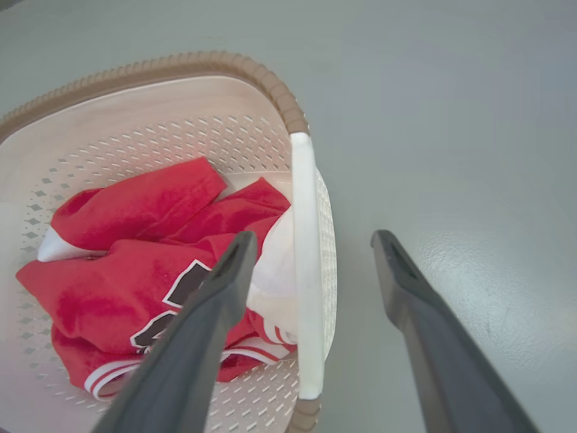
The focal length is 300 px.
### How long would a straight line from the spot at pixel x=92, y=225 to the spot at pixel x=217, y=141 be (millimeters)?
133mm

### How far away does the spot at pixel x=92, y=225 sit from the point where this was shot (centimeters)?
26.6cm

